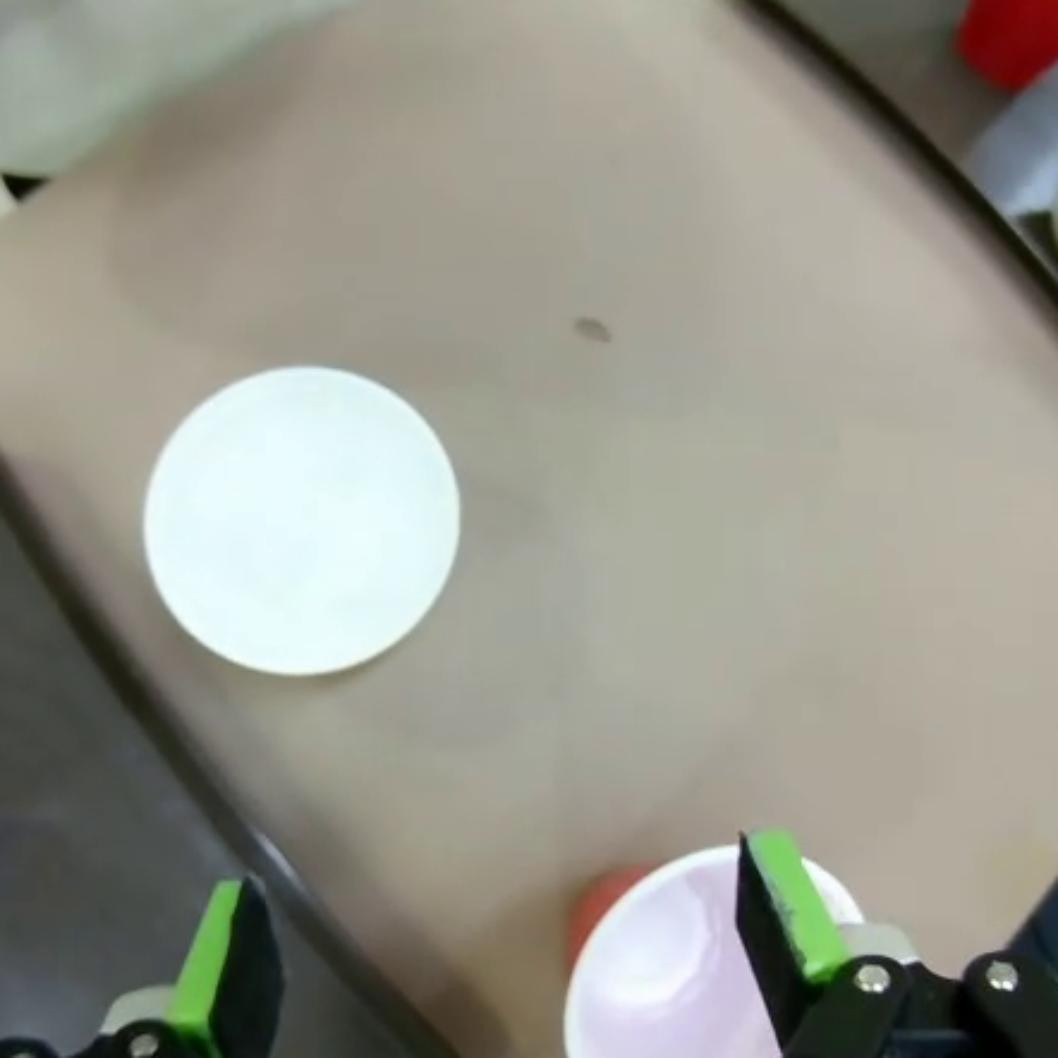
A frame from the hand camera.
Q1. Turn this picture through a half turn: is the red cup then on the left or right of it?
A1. Left.

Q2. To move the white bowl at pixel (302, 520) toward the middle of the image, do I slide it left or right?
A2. Right.

